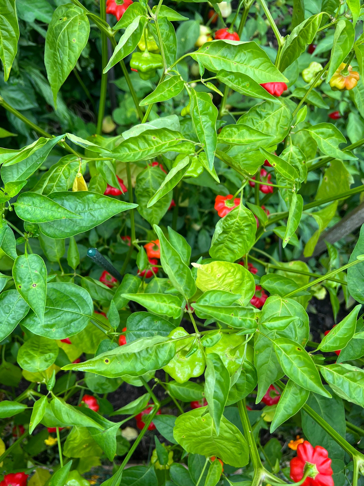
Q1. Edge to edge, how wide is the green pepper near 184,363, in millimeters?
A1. Close to 50 mm.

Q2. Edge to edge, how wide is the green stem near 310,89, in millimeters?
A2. Close to 4 mm.

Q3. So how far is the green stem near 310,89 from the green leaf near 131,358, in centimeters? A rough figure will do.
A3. I'd say 32 cm.

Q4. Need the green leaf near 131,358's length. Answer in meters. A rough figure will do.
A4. I'd say 0.10 m.

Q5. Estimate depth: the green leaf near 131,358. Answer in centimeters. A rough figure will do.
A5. I'd estimate 39 cm.

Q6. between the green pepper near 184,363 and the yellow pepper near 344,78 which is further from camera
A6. The yellow pepper, it's more distant.

